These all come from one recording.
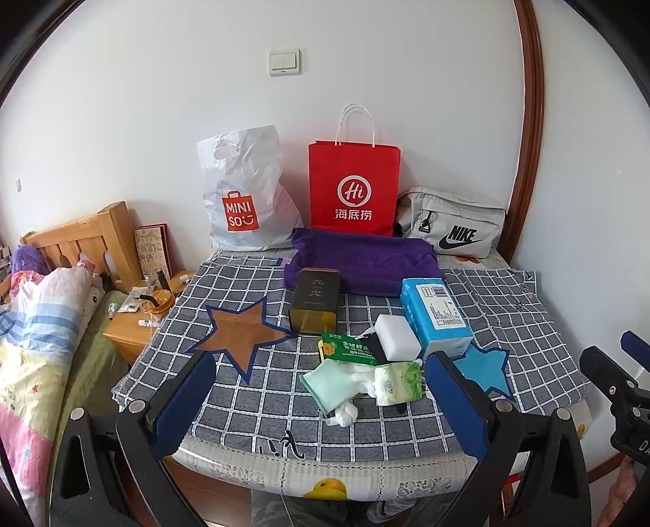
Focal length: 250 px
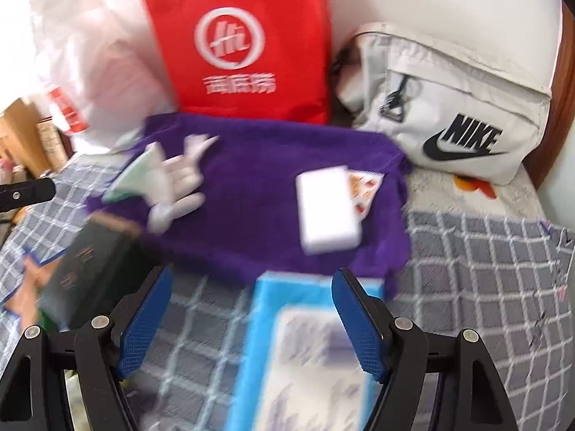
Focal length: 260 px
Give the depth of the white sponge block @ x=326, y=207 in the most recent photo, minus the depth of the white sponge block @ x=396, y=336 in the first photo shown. -12.8cm
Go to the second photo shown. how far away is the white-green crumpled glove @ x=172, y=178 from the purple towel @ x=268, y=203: 11.6cm
